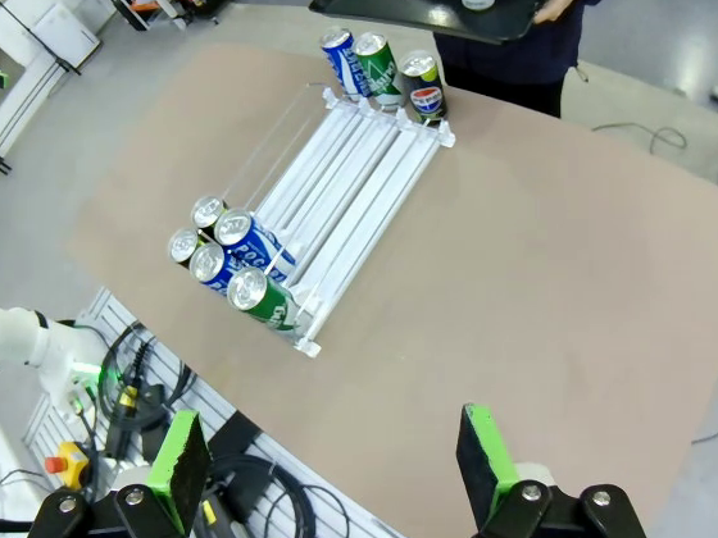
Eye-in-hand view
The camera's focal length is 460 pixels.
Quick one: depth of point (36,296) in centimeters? About 225.9 centimeters from the camera.
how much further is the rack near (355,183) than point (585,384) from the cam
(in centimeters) Around 19.9 centimeters, I think.
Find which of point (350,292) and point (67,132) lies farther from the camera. Point (67,132) is the farther one.
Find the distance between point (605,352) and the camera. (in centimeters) 49.4 centimeters, roughly.
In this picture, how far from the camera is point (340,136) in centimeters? I'd say 73.5 centimeters.
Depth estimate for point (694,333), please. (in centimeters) Depth: 46.2 centimeters.
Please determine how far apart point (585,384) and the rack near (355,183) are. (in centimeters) Approximately 42.4 centimeters.
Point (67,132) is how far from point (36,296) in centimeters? Approximately 129.4 centimeters.
